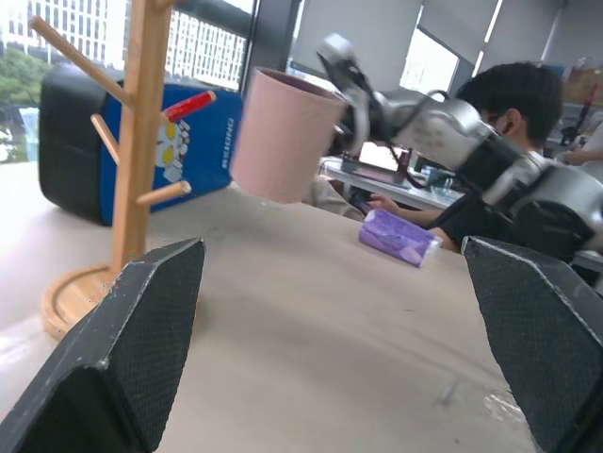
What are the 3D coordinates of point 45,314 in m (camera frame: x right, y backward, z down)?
(-0.173, -0.248, 0.059)

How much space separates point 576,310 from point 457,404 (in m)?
0.308

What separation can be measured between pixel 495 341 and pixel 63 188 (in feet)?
1.520

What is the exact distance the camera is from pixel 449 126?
37.8cm

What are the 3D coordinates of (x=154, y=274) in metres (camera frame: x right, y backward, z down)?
(-0.028, -0.069, 0.009)

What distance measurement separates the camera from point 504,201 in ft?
1.232

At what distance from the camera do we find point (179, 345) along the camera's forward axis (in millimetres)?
81

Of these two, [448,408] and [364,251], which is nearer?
[448,408]

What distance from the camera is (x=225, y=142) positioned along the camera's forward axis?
68.5cm

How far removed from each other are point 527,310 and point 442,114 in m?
0.348

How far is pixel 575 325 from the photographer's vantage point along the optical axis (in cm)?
6.1

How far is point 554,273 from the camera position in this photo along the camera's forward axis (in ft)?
0.227

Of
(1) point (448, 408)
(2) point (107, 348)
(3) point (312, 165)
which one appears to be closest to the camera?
(2) point (107, 348)

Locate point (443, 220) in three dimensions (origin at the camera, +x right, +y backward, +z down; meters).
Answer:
(0.350, -0.920, -0.019)

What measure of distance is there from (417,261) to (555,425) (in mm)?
577

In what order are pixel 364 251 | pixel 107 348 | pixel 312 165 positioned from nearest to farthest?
pixel 107 348 → pixel 312 165 → pixel 364 251

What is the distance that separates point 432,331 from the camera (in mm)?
425

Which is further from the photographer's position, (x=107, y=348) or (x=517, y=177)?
(x=517, y=177)

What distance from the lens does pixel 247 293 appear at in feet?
1.327

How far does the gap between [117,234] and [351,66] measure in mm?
271

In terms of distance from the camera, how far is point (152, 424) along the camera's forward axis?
0.066 meters

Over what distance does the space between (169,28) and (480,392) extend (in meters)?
0.388

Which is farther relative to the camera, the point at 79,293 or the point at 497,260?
the point at 79,293
